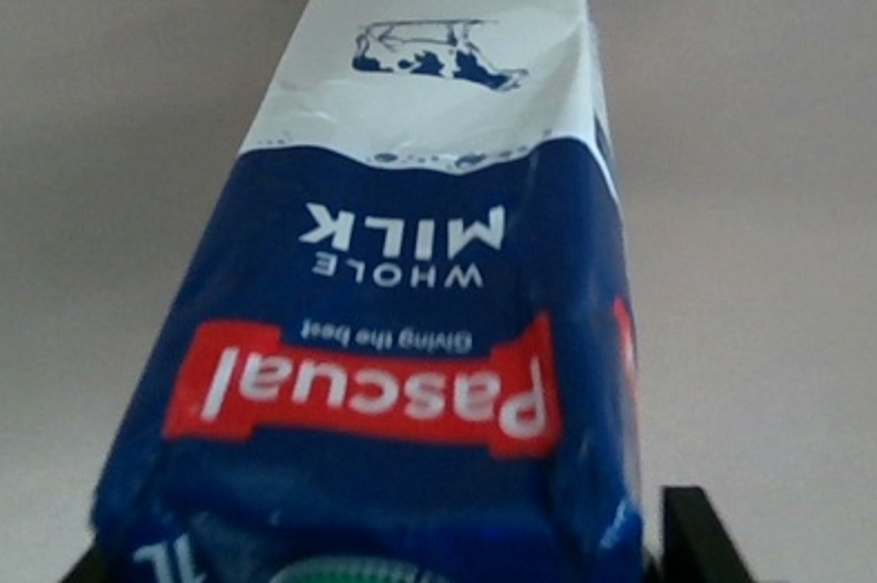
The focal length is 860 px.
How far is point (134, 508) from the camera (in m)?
0.11
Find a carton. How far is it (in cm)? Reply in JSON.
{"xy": [406, 301], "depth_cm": 13.2}
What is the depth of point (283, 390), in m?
0.12
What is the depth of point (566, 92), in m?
0.18
